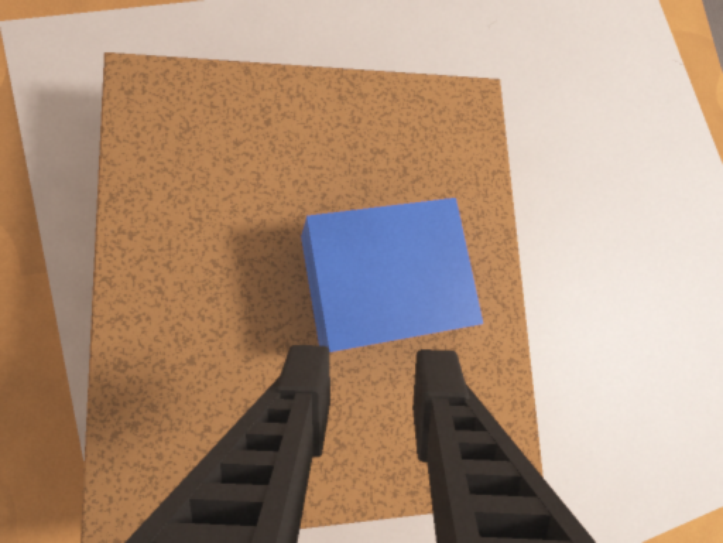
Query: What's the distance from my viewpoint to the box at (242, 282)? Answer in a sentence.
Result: In this image, the depth of the box at (242, 282) is roughly 15.2 centimeters.
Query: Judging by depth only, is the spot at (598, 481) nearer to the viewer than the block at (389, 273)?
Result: nope
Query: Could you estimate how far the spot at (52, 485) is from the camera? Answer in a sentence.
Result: The image puts the spot at (52, 485) at a depth of 16.5 centimeters.
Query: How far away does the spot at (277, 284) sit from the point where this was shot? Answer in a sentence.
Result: The depth of the spot at (277, 284) is 15.4 centimeters.
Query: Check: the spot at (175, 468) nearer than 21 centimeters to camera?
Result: yep
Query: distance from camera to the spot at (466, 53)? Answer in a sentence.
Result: In this image, the depth of the spot at (466, 53) is roughly 22.7 centimeters.
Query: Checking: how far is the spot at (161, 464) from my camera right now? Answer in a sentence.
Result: From the viewpoint of this photo, the spot at (161, 464) is 13.8 centimeters away.
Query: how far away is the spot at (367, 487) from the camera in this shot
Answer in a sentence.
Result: Looking through the camera, the spot at (367, 487) is about 14.8 centimeters away.
